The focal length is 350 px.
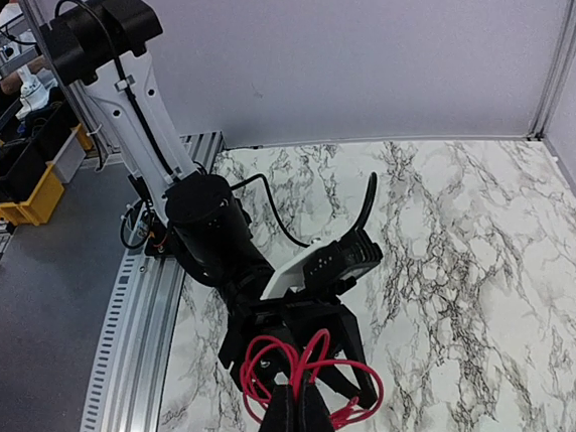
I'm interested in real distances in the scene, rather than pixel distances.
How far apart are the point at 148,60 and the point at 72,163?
2.069ft

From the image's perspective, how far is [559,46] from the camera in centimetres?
49.0

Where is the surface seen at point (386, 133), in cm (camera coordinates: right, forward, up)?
(21.2, 71.9, 17.9)

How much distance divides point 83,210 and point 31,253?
0.495ft

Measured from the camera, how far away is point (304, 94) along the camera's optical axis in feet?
2.164

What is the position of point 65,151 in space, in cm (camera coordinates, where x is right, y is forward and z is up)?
(-52.3, 69.7, 15.4)

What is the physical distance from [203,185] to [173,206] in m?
0.031

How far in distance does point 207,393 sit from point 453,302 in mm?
348

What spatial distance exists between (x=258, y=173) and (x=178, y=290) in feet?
0.848

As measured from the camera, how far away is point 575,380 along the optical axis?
0.318 metres

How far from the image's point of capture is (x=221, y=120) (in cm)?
72.0

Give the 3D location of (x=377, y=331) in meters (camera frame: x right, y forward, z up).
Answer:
(0.115, 0.421, -0.149)

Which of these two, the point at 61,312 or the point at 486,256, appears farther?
the point at 61,312

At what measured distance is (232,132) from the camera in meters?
0.743

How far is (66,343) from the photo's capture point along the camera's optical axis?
0.460 metres

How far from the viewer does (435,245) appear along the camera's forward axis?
49.0 centimetres

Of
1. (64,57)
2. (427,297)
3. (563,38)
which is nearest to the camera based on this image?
(64,57)

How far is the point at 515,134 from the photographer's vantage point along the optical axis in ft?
2.231

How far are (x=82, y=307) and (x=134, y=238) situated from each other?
6.17 inches

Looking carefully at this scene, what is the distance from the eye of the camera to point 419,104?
0.654 m

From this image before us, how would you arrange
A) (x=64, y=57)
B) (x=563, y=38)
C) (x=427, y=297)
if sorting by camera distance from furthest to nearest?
(x=563, y=38) > (x=427, y=297) > (x=64, y=57)

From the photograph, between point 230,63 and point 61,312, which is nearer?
point 61,312

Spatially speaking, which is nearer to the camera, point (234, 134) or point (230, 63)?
point (230, 63)
